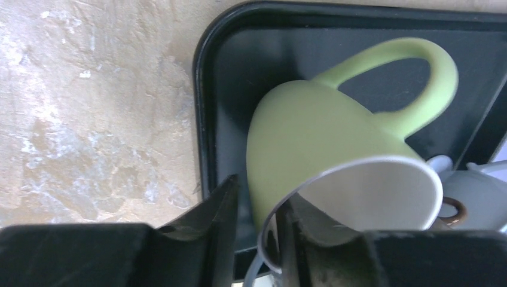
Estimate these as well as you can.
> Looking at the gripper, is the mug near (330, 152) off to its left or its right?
Right
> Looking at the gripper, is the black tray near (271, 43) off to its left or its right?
Right
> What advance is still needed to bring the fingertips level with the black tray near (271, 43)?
~7.8 cm
